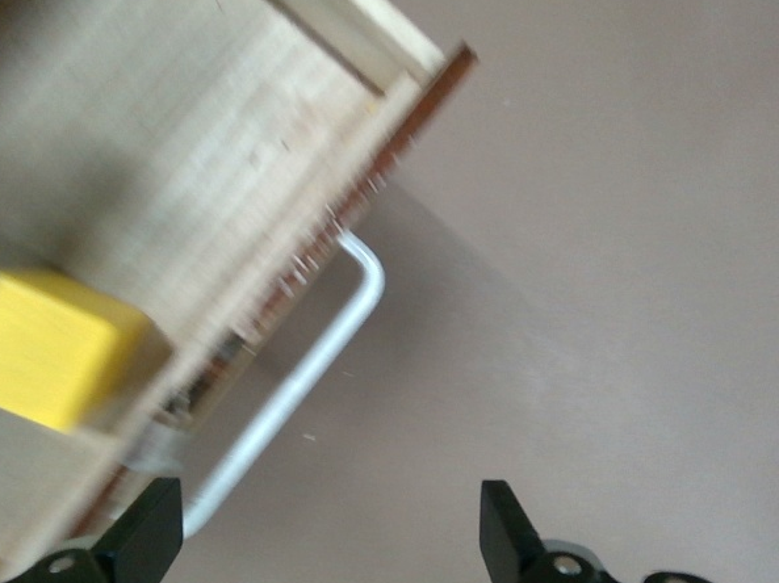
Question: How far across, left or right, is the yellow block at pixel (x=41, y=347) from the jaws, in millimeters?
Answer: 116 millimeters left, roughly.

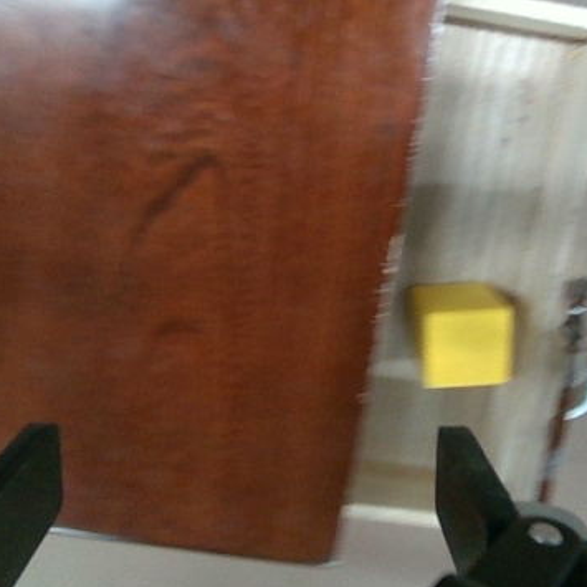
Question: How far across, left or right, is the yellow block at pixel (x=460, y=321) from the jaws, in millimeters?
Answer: 112 millimeters right, roughly.

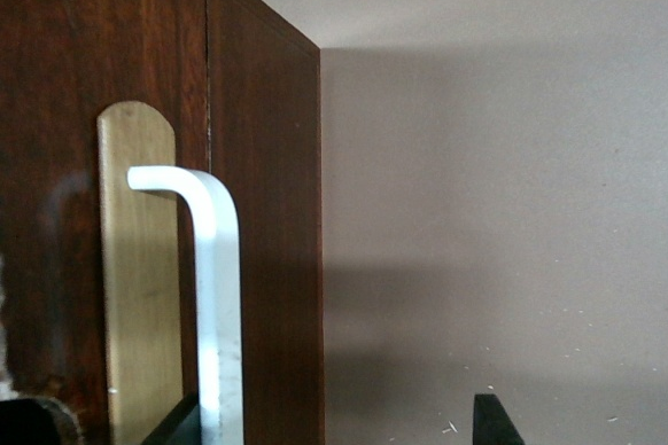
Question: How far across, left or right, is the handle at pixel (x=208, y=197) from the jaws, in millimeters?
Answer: 37 millimeters left, roughly.

